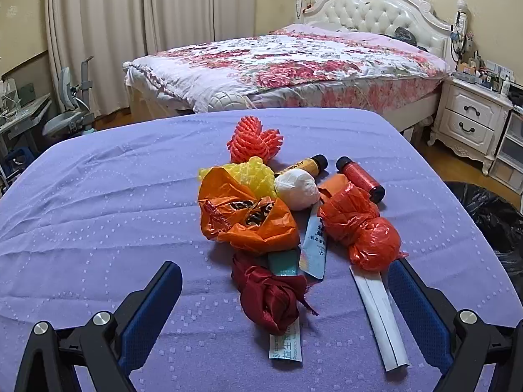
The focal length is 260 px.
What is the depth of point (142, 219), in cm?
24.0
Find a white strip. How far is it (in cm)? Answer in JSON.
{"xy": [380, 321], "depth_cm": 15.2}
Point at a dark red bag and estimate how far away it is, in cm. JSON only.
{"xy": [271, 296], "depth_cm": 14.5}
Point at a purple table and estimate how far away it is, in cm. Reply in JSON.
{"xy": [93, 205], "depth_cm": 25.5}
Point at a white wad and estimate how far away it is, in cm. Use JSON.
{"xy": [297, 188], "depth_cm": 22.3}
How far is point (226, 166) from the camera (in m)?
0.232
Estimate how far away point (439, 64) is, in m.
1.261
